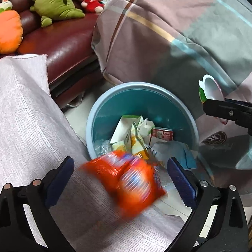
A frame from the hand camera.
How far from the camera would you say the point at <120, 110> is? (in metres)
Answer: 0.319 m
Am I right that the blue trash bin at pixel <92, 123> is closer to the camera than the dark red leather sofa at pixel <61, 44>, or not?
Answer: Yes
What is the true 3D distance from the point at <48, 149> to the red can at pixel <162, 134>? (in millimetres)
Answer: 245 mm
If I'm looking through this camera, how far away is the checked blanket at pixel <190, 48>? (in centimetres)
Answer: 16.4 cm
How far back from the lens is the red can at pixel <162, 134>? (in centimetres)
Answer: 28.2 cm
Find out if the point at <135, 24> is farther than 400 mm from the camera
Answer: No
